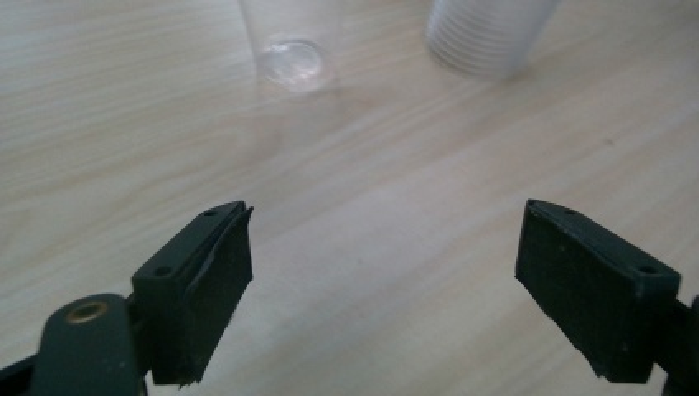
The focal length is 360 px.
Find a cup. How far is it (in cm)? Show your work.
Pixel: (482, 33)
Edges: (427, 39), (534, 39)
Size in pixels = 534 − 427 = 107 px
True size ≈ 6.4 cm
Distance = focal length × true size ÷ size in pixels = 360 × 6.4 ÷ 107 = 21.5 cm
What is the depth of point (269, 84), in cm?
21.1
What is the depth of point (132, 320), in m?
0.065
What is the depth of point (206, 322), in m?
0.073
